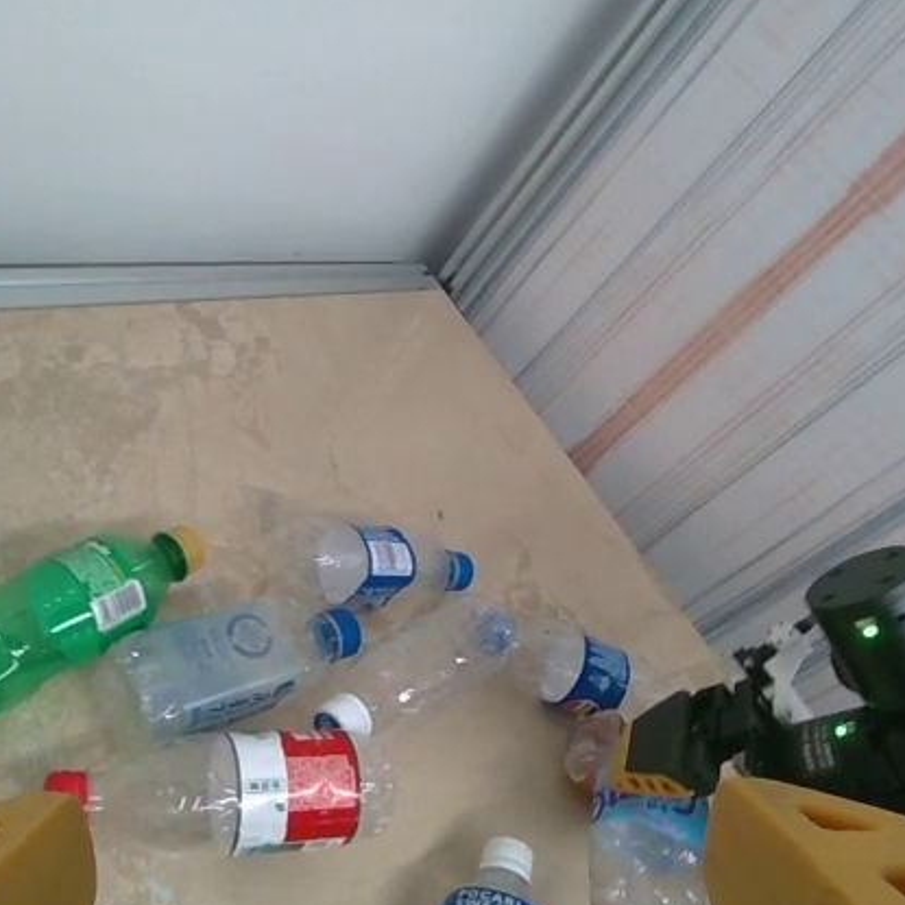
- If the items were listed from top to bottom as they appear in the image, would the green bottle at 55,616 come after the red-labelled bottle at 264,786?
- No.
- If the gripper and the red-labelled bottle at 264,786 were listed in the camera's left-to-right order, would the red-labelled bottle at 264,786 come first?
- Yes.
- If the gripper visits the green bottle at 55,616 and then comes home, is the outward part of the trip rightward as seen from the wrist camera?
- No.
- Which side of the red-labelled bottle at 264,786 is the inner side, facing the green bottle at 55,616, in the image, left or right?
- Left.
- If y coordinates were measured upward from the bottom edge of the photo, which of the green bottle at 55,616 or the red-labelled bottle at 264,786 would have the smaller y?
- The red-labelled bottle.
